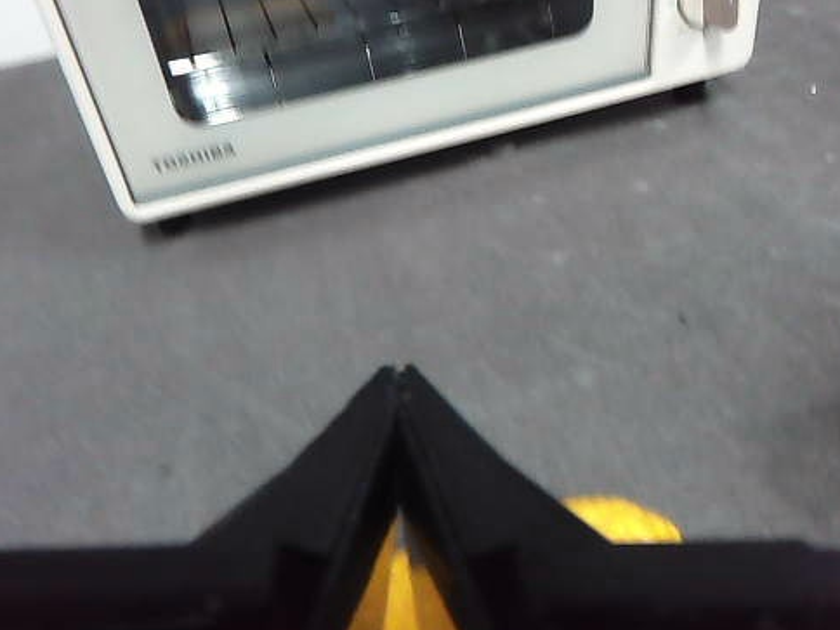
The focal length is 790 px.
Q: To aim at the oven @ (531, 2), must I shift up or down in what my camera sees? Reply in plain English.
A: The gripper should go up.
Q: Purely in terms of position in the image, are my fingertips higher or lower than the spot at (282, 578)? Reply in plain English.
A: In the image, the fingertips appear higher than the spot at (282, 578).
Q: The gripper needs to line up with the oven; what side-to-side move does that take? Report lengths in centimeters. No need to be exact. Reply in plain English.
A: Something like 7 centimetres to the right.
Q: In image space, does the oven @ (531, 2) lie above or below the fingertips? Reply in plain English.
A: The oven @ (531, 2) appears above the fingertips in the photo.
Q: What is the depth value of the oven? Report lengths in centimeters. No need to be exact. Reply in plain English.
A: I'd say 41 centimetres.
